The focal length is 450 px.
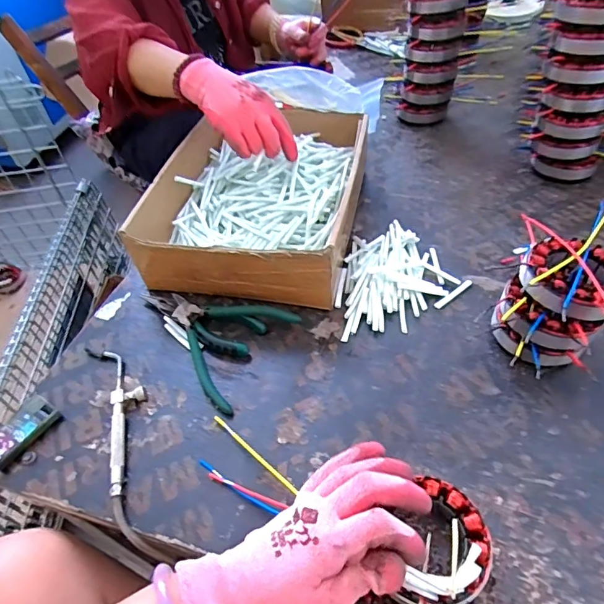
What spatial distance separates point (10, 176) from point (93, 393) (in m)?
0.86

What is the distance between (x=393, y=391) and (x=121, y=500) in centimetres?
25.9

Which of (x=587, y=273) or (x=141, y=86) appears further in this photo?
(x=141, y=86)

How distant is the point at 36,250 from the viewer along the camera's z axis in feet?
4.10

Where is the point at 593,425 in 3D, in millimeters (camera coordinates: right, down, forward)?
(258, 109, 398)

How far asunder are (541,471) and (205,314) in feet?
1.15

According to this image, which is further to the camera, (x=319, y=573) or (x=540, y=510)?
(x=540, y=510)

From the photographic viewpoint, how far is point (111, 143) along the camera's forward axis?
3.555 ft

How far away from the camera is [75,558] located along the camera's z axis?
0.37m

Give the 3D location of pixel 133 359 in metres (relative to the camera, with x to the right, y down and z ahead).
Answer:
(-0.181, 0.062, 0.484)

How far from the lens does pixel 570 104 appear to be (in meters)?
0.59

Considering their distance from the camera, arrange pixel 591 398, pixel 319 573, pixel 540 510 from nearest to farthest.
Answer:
pixel 319 573 < pixel 540 510 < pixel 591 398

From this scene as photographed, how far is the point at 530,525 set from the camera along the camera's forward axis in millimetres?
348

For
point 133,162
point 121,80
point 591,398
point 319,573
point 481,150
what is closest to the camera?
point 319,573

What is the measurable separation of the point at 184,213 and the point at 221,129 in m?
0.12

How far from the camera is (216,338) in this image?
48.4 centimetres

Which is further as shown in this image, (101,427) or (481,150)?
(481,150)

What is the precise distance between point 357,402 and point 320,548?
16.5 centimetres

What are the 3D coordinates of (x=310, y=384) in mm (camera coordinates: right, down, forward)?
(9, 82, 446)

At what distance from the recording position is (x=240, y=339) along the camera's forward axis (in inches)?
19.27

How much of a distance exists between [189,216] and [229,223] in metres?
0.05

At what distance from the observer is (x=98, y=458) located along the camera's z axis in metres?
0.41

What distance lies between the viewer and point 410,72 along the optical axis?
28.66 inches
